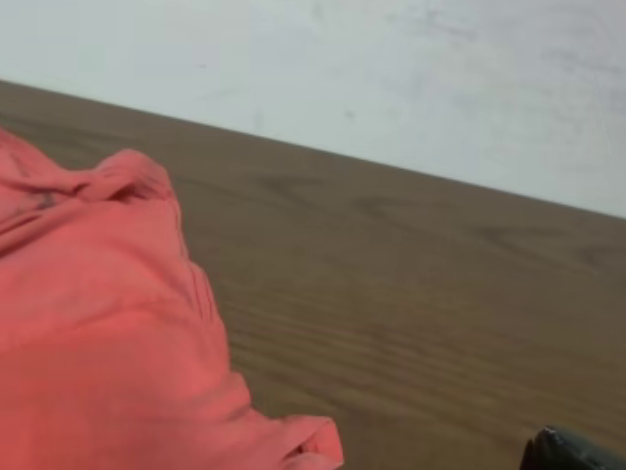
**Question:** Roughly how far is the point at (608, 280) from the point at (262, 255) in the actual scene? Use centimeters.
**Answer:** 30.2 cm

**Question:** Please give distance of the point at (347, 97) from the point at (323, 451). Use centimeters.
**Answer:** 38.9 cm

**Question:** How far does the point at (323, 451) lie from the point of view of this shot? Use centimeters.
**Answer:** 28.9 cm

**Question:** need distance the point at (86, 182) to the point at (452, 244)
Use centimeters.
**Answer:** 30.2 cm

**Question:** What's the distance from my viewpoint to the point at (347, 97)? Use centimeters.
**Answer:** 59.1 cm

